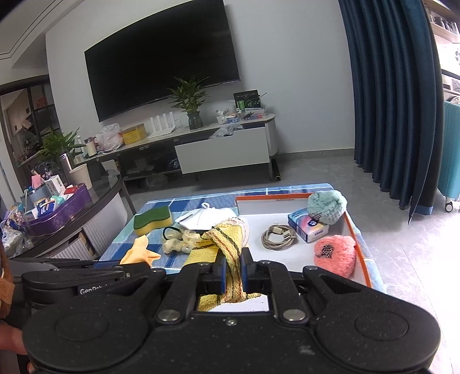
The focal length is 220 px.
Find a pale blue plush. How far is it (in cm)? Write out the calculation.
Location: (326, 206)
Opposite edges: (327, 190), (327, 224)
Span in the image = 224 - 190 = 34 px
Physical span: about 6.1 cm
Depth = focal length * physical span / span in the image = 220 * 6.1 / 34 = 39.5 cm
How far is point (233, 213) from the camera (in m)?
0.493
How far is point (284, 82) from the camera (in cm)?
144.4
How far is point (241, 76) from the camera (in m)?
1.463
